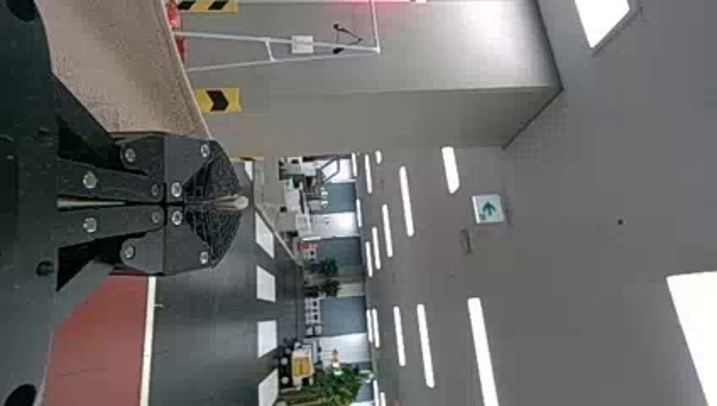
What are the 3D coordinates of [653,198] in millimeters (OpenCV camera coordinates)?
(1289, -12, 1619)

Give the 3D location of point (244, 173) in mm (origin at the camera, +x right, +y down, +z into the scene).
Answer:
(-1861, -436, 5703)

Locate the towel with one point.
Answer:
[127, 68]

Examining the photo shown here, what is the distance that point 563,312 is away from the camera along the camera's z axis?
2.315 meters

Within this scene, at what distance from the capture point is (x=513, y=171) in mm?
2823

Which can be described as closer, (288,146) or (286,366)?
(288,146)

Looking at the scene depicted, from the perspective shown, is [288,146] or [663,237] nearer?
[663,237]

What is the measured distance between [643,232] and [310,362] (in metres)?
7.288

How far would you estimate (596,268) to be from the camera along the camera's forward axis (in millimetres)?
2006

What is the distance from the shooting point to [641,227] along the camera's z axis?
5.568 ft

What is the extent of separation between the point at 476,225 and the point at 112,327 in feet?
9.865

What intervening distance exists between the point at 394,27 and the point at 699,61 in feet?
4.763

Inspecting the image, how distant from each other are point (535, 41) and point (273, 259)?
6.777 m

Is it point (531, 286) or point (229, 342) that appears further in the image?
point (229, 342)

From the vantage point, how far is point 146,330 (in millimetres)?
2434

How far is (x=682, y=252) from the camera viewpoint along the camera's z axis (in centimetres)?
150.7

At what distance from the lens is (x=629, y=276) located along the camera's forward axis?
1.784m

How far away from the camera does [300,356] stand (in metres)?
7.731
